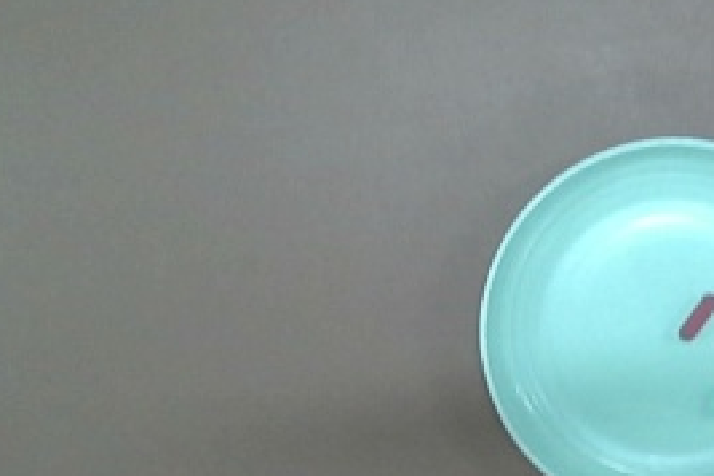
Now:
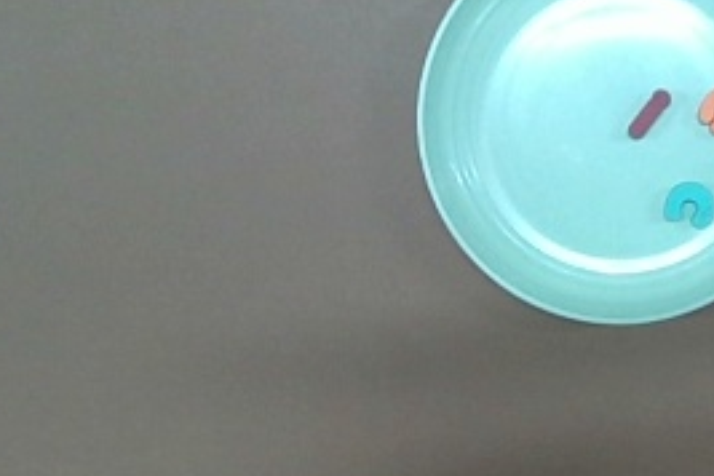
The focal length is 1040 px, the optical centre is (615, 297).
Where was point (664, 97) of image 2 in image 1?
[712, 301]
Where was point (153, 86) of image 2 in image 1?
[225, 305]
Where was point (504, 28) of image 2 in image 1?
[558, 242]
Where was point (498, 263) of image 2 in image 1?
[559, 465]
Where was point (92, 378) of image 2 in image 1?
out of view
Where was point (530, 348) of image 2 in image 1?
out of view
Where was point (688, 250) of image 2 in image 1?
out of view
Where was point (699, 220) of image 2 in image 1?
out of view
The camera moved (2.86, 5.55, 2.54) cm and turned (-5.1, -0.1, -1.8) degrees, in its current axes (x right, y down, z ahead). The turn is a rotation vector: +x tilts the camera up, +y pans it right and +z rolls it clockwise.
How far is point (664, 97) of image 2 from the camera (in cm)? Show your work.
Match in image 1: (712, 301)
Lens distortion: small
Without the rotation = (712, 301) rotated by (5.1, 0.1, 1.8) degrees = (715, 211)
Parallax in y = 211 - 97 = 114 px
Pixels from centre = 211 - 297 = -86 px
Depth = (focal length * move down - pixels from centre * move ahead) / parallax = (1040 * 5.55 - (-86) * 2.54) / 114 = (5772 - (-218.44)) / 114 = 5990.44 / 114 = 52.5 cm
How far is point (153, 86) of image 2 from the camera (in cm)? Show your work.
Match in image 1: (225, 305)
Lens distortion: small
Without the rotation = (225, 305) rotated by (5.1, 0.1, 1.8) degrees = (227, 200)
Parallax in y = 200 - 86 = 114 px
Pixels from centre = 200 - 297 = -97 px
Depth = (focal length * move down - pixels from centre * move ahead) / parallax = (1040 * 5.55 - (-97) * 2.54) / 114 = (5772 - (-246.38)) / 114 = 6018.38 / 114 = 52.8 cm
